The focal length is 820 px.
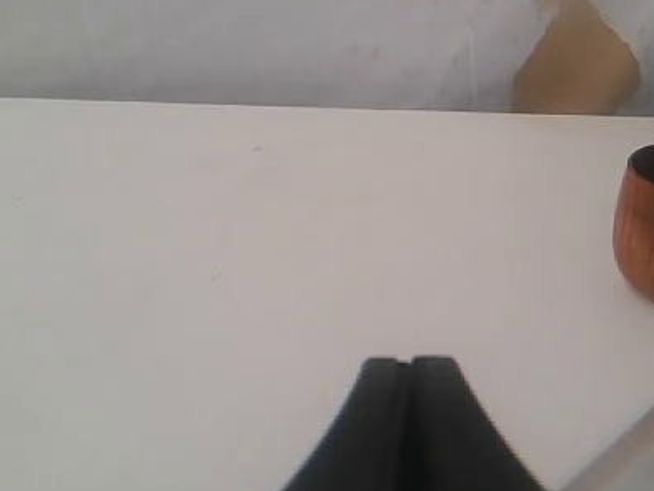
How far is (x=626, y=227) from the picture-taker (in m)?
0.439

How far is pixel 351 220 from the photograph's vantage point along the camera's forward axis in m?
0.557

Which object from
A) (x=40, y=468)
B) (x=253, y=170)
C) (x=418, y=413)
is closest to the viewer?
(x=418, y=413)

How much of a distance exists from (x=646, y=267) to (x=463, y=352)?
11.1cm

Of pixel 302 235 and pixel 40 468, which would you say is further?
pixel 302 235

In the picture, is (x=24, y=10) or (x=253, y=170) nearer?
(x=253, y=170)

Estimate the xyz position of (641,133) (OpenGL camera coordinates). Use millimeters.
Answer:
(260, 92, -657)

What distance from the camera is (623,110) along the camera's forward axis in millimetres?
723

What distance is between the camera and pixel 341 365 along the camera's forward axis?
42.7cm

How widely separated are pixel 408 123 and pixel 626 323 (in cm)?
31.5

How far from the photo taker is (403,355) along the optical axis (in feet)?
1.409

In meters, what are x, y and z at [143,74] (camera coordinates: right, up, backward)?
(-0.171, 0.161, -0.776)

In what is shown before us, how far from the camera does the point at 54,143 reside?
70.5cm

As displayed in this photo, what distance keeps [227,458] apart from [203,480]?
14 mm

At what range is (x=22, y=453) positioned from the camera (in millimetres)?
391

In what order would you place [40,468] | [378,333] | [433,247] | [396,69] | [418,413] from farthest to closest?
[396,69], [433,247], [378,333], [40,468], [418,413]

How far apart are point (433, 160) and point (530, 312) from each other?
0.210 meters

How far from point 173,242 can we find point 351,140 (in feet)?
0.638

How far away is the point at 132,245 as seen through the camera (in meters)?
0.546

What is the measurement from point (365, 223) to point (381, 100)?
236mm

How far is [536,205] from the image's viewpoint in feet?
1.839

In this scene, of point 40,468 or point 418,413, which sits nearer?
point 418,413

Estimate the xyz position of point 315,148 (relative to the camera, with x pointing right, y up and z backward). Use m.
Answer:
(-0.010, 0.079, -0.665)
